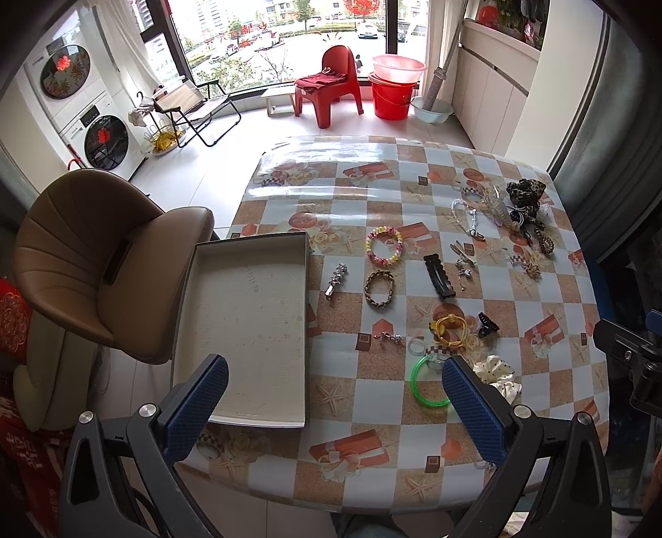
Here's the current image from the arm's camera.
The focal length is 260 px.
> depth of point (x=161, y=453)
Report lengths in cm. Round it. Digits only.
5
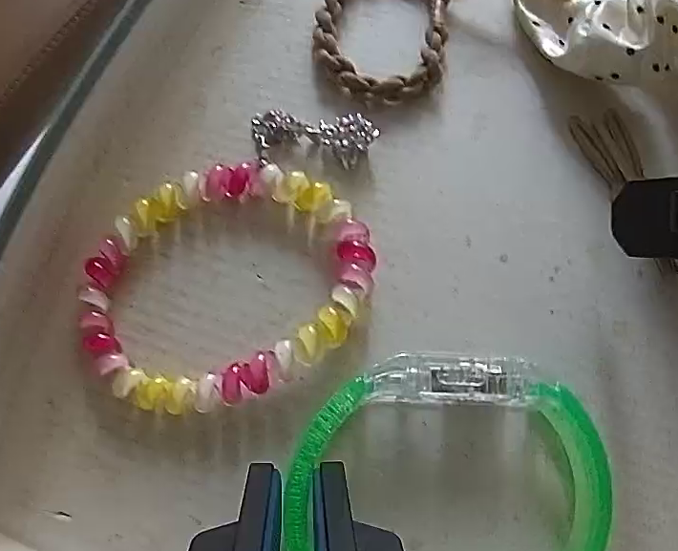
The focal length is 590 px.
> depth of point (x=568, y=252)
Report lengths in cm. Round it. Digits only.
15
